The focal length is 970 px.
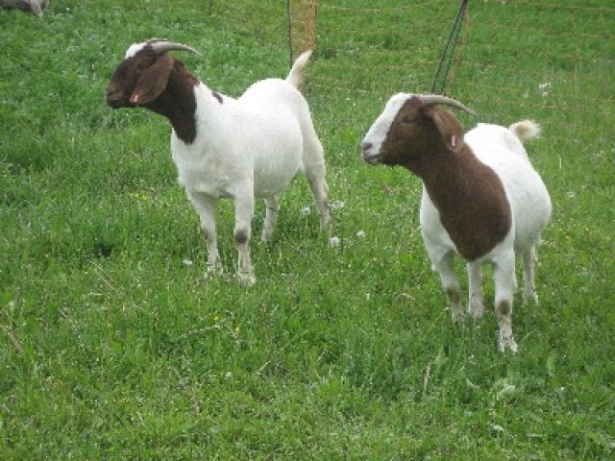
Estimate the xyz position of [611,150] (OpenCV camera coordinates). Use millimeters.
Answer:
(3104, -819, 9891)

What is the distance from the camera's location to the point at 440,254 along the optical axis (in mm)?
5609

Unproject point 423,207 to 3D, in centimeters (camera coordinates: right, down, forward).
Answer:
(67, -13, 557)

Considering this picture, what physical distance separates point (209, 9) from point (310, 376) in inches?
416

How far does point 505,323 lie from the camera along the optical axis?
5637 mm

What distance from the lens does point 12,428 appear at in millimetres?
4574

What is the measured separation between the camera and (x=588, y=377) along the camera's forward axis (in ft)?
17.2

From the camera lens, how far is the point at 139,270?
6211 millimetres

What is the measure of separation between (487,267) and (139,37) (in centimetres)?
718

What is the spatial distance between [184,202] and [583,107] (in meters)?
5.61

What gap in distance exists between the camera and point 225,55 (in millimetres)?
12219

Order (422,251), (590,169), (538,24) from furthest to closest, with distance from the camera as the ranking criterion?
(538,24) > (590,169) > (422,251)

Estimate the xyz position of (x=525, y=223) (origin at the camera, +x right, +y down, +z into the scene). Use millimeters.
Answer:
(1287, -43, 5730)

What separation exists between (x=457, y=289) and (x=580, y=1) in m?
12.7

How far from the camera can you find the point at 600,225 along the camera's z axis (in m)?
7.87

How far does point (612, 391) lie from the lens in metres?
5.15

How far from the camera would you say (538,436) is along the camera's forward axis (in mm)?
4742

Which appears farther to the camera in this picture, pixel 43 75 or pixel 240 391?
pixel 43 75

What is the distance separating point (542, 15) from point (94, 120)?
9146 mm

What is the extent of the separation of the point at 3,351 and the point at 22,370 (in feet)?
0.56

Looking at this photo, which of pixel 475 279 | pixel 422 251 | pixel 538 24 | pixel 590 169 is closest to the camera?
pixel 475 279

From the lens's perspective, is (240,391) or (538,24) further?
(538,24)

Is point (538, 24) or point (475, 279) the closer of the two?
point (475, 279)
